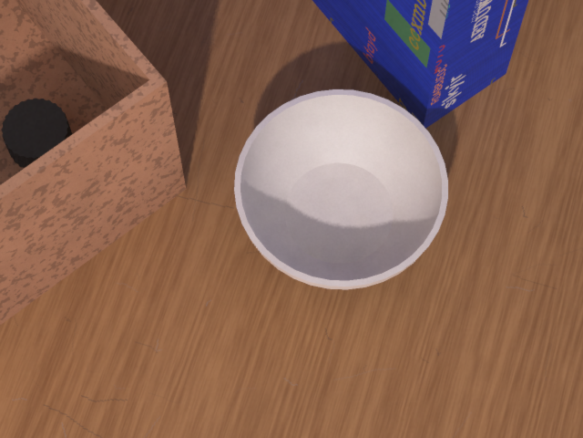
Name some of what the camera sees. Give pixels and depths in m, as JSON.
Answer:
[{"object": "cap", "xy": [34, 130], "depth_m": 0.704}]

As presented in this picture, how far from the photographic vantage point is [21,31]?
74.5cm

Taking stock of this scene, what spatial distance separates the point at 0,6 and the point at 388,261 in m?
0.26

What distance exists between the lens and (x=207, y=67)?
0.74 metres

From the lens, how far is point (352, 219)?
27.70 inches

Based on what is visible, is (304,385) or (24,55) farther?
(24,55)

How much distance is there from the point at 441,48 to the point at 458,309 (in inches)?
5.25

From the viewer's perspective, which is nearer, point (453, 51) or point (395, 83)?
point (453, 51)

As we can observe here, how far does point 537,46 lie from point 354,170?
0.12m

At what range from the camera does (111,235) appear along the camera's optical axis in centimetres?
69.5

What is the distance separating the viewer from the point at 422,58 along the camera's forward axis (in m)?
0.67

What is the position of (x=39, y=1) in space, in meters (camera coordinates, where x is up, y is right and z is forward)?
(0.110, -0.127, 0.697)

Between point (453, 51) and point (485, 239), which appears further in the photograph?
point (485, 239)

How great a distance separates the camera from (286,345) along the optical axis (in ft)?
2.24

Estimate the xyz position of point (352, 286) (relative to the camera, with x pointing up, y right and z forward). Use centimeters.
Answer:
(-3.2, 2.9, 65.3)

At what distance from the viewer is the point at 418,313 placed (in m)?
0.69

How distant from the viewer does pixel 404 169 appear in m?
0.70

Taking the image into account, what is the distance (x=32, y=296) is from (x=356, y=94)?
19.1 centimetres
